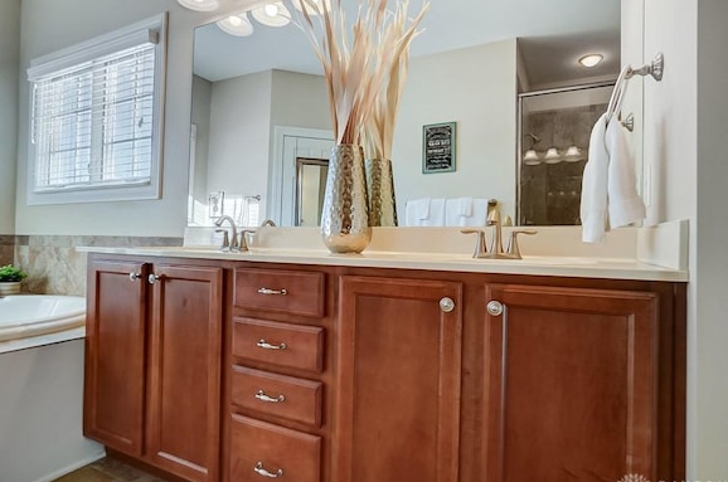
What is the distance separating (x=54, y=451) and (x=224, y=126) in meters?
1.69

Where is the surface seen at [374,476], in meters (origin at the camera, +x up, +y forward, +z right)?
(-0.67, 1.17, 0.03)

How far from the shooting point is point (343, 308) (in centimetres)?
122

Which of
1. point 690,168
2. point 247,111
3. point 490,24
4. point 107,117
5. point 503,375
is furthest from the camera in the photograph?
point 107,117

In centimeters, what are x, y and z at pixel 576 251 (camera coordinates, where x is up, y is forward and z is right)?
(-3, 145, 73)

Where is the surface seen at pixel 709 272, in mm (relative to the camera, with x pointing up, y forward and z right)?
(-60, 816, 661)

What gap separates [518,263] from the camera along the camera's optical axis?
103cm

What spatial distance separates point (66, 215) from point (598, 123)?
3.13 meters

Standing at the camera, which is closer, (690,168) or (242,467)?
(690,168)

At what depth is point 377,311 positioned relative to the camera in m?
1.18

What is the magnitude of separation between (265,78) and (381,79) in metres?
0.74

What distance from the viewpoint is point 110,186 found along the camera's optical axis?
253cm

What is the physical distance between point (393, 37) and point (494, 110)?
0.50 m

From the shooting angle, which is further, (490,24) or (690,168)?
(490,24)

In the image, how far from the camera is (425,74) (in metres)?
1.71

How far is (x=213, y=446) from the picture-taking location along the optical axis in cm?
145

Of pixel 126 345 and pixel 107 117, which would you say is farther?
pixel 107 117

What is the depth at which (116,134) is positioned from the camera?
99.7 inches

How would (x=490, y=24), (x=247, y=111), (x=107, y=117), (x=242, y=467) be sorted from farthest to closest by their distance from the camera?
(x=107, y=117) → (x=247, y=111) → (x=490, y=24) → (x=242, y=467)

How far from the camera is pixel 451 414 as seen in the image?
3.54ft

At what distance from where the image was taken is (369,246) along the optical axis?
1.79 m

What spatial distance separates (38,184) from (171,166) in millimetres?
1343

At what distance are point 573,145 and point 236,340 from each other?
1367 mm
